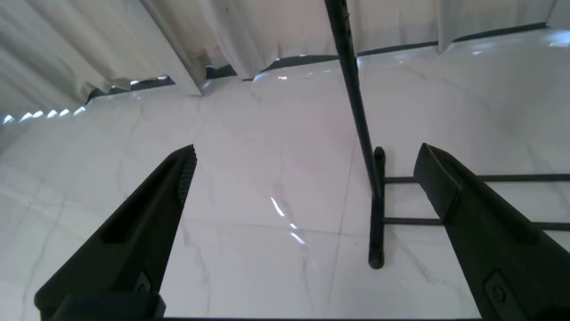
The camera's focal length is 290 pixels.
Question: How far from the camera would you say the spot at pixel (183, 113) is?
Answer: Somewhere near 158 cm.

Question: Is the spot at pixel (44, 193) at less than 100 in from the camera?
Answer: Yes.

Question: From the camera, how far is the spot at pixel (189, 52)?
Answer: The depth is 157 cm.

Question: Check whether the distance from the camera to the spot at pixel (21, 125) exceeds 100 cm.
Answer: Yes.

